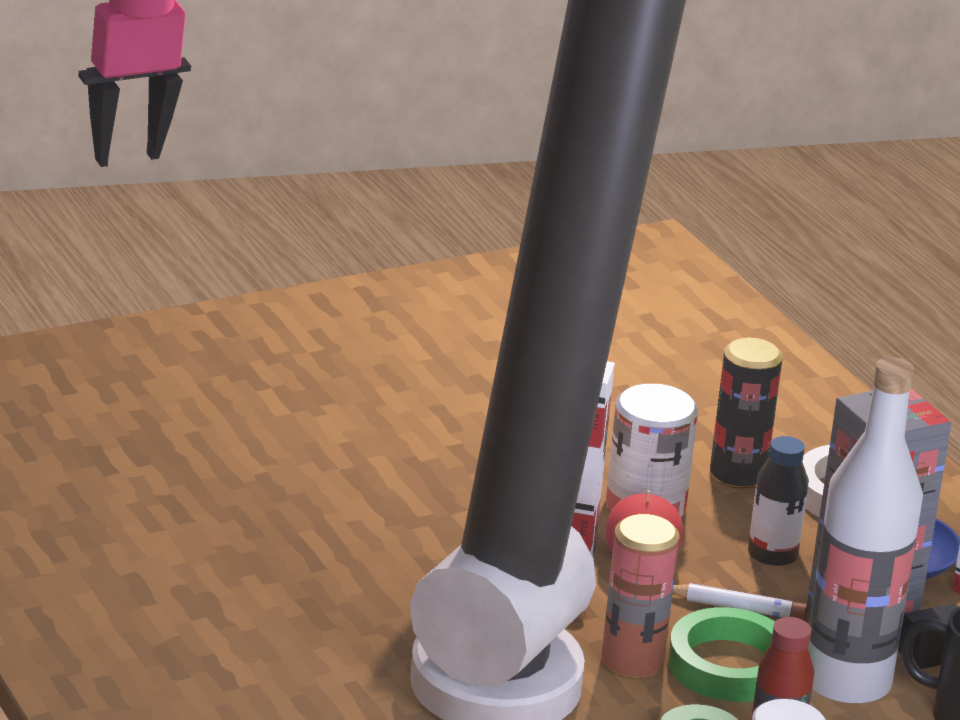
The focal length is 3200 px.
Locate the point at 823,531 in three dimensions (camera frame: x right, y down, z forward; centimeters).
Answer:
(28.1, 14.0, 262.2)

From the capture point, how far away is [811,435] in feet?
9.972

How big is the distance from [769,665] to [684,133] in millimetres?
3097

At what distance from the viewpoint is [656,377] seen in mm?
3115

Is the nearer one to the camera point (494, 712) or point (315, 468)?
point (494, 712)

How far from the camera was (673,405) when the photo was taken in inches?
112.23

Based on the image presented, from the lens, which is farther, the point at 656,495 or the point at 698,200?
the point at 698,200

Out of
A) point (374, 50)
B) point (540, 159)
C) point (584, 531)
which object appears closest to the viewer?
point (540, 159)

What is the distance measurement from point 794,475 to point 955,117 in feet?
9.813

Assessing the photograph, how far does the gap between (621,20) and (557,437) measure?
14.20 inches

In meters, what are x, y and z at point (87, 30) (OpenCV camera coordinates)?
(-0.632, -0.531, 5.162)

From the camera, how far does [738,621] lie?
2.720m

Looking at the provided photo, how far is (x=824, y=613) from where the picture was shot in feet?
8.653

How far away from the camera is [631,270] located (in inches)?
130.16

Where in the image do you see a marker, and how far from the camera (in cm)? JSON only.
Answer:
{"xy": [741, 601], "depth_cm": 276.2}

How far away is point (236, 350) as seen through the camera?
3104 mm

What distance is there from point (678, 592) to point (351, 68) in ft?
8.749

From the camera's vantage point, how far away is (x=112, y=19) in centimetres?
251.9
